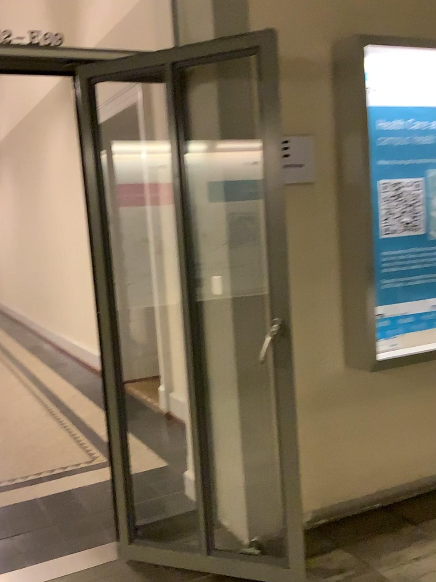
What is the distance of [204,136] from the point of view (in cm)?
281

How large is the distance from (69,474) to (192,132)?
220 cm

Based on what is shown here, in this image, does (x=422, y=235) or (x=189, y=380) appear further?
(x=422, y=235)

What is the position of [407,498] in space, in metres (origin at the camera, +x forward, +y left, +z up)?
(3.29, -0.96, -1.06)

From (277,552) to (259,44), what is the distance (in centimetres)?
203

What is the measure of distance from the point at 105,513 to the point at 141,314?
1.80 meters

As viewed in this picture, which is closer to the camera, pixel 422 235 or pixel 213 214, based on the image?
pixel 213 214

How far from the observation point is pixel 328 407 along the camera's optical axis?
3.08m

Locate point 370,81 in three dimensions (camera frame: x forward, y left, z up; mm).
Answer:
(2984, -697, 955)

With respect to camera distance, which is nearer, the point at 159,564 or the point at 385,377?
the point at 159,564

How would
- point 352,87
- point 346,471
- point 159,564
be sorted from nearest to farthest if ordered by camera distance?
point 159,564
point 352,87
point 346,471

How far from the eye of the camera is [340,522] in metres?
3.05

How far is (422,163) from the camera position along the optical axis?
3174 mm

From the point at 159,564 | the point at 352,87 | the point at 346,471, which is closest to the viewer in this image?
the point at 159,564

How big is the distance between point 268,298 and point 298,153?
0.86m

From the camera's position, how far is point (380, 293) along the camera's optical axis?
3117 mm

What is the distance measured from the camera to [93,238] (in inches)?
109

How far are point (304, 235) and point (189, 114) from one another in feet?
2.44

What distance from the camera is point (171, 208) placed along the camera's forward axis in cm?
245

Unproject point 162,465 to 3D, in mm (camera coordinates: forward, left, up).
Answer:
(3676, 319, -1005)

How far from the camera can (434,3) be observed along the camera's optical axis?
10.4ft

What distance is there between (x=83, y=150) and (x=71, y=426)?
2.63 meters

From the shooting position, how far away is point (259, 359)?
9.20 feet
